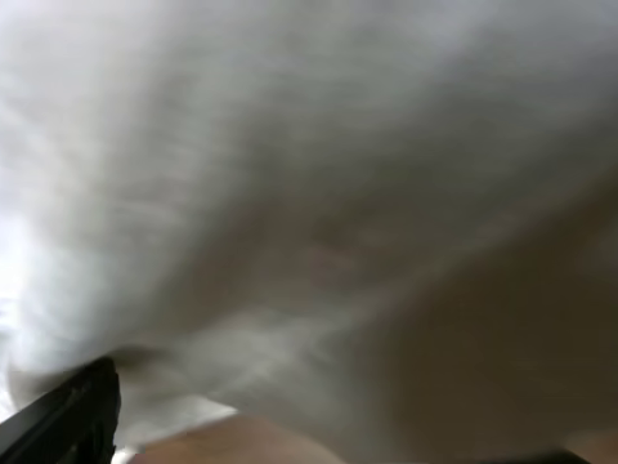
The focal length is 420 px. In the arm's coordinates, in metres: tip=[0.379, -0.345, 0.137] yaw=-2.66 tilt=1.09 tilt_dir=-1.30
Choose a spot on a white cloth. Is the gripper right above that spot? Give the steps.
White cloth: pixel (381, 298)
Spot straight below the gripper: (154, 450)
Gap right in the picture ≈ 0.036 m
Gap up in the picture ≈ 0.028 m
Picture right, in the arm's axes = (cos(yaw), sin(yaw)) = (cos(-2.66), sin(-2.66)) = (-0.886, -0.463)
Picture up, in the arm's axes = (-sin(yaw), cos(yaw)) = (0.463, -0.886)
Move = gap right × picture right + gap up × picture up = 0.036 × (-0.886, -0.463) + 0.028 × (0.463, -0.886) = (-0.019, -0.041) m
Goal = tip + move = (0.379, -0.345) + (-0.019, -0.041) = (0.360, -0.386) m
Length of the move = √((-0.019)² + (-0.041)²) = 0.045 m
Lined up (within 0.02 m)? 0.045 ≥ 0.02, so no
